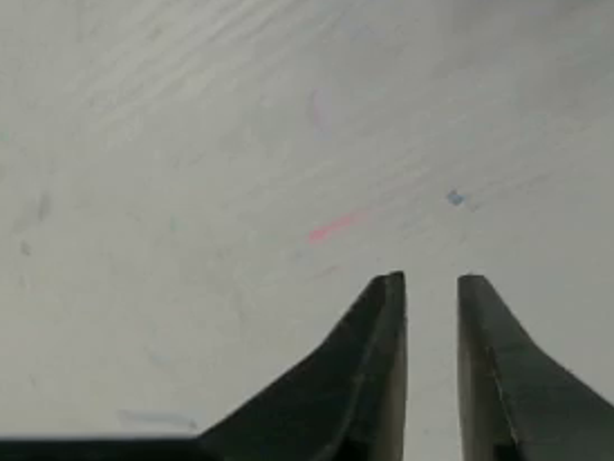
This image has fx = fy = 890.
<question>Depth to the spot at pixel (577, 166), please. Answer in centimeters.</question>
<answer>The spot at pixel (577, 166) sits about 18.7 cm away.</answer>
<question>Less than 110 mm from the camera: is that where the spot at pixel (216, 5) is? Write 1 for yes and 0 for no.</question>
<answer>0</answer>
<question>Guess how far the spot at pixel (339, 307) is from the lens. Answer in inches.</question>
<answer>9.1 in from the camera.</answer>
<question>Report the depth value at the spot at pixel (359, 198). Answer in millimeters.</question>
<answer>203 mm from the camera.</answer>
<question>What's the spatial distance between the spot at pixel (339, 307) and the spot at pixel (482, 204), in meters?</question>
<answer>0.051 m or so.</answer>
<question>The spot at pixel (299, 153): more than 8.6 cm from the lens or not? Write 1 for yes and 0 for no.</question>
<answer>1</answer>
